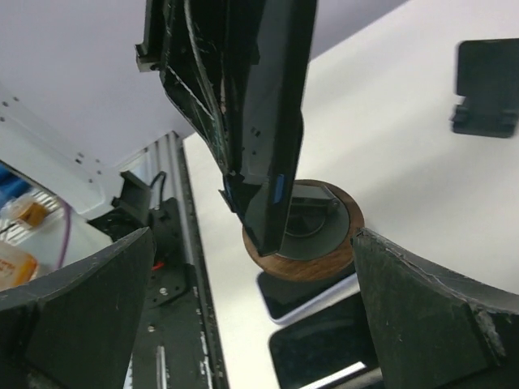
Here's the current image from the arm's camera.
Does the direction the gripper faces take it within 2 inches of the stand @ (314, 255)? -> No
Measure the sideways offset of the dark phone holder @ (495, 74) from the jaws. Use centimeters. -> 26.7 centimeters to the right
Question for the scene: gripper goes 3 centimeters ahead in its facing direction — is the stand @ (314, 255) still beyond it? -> Yes
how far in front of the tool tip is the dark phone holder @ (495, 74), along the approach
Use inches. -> 10.5 inches
